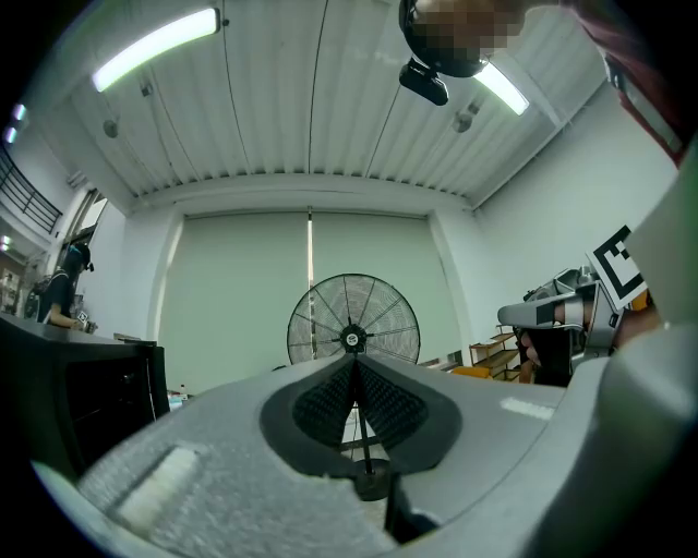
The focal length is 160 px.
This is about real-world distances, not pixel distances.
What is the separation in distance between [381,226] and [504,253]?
78.00 inches

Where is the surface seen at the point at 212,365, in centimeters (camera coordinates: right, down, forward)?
(-131.7, 85.9, 116.5)

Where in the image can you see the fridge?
[87, 392]

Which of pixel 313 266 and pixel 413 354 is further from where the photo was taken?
pixel 313 266

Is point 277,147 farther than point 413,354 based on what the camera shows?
Yes

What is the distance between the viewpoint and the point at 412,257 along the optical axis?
203.2 cm

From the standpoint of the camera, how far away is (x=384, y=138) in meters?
1.45

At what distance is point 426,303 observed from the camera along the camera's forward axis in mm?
1843

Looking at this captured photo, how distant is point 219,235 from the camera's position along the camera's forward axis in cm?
161.3

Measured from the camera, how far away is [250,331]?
1.37 metres

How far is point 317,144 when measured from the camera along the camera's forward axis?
1445 millimetres

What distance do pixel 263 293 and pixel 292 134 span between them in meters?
1.62

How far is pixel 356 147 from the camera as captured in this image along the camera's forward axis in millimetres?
1542

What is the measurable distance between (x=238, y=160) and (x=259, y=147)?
0.31 m

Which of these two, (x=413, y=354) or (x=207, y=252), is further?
(x=207, y=252)

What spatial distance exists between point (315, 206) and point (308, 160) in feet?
1.82

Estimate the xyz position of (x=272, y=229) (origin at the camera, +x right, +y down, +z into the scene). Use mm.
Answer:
(-927, -535, 1781)

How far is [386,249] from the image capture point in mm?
1991
